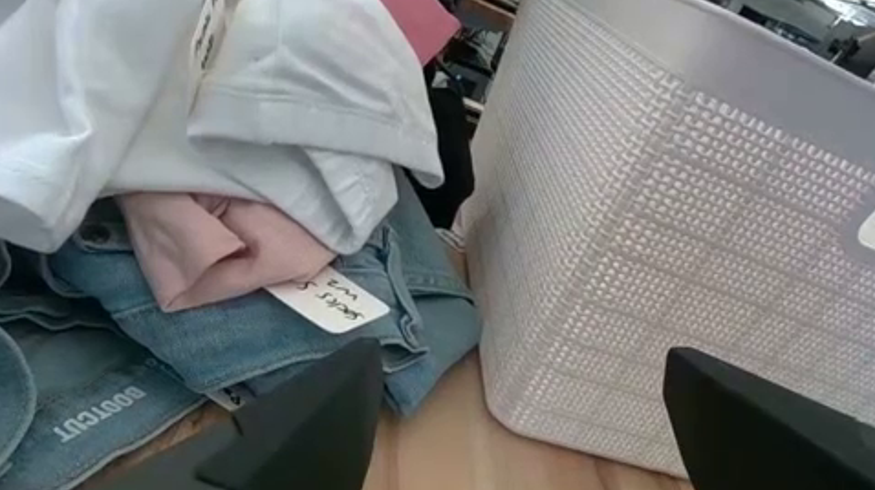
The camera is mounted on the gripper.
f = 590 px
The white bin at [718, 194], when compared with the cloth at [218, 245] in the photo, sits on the right.
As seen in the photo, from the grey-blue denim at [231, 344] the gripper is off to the right.
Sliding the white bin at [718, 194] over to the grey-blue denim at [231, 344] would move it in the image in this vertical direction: down.
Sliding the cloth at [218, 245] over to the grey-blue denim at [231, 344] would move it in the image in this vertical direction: down.
